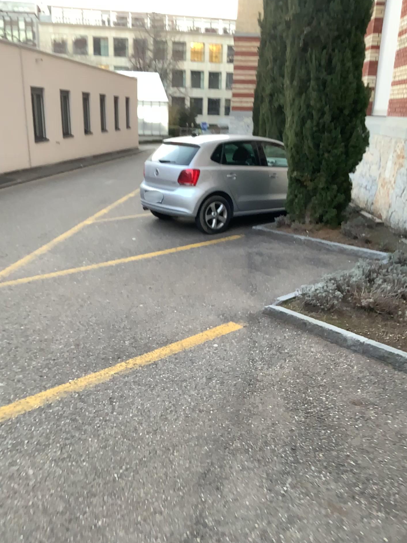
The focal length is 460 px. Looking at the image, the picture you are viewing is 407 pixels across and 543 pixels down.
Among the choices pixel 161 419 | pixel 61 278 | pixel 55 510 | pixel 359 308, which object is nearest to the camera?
pixel 55 510

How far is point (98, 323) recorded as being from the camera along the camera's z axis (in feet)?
12.3

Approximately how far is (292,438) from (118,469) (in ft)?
2.93

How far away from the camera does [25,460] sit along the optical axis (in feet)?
7.38

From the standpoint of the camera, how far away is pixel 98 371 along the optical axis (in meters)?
2.96

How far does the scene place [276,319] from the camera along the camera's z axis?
3867 millimetres

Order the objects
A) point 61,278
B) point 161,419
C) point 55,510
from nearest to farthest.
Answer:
1. point 55,510
2. point 161,419
3. point 61,278

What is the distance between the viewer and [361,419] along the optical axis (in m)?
2.58

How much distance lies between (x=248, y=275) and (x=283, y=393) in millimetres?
2171

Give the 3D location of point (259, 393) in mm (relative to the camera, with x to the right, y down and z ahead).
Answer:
(340, 740, 2841)

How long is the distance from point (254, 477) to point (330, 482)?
345mm

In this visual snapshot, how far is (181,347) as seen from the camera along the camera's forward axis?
3379 mm

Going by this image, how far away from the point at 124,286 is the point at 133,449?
2401mm

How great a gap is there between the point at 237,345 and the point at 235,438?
1.06 m

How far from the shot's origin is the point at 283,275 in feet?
16.0

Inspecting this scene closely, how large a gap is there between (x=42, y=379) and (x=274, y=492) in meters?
1.61

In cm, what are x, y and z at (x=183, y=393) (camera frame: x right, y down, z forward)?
(-12, 74, 284)

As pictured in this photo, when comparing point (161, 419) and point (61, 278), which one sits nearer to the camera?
point (161, 419)

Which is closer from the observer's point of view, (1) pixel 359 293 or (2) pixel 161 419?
(2) pixel 161 419

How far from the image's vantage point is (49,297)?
427 cm

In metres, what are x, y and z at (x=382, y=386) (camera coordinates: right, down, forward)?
(1.11, 0.71, 2.89)

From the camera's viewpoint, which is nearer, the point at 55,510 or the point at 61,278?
the point at 55,510

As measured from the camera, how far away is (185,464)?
88.4 inches
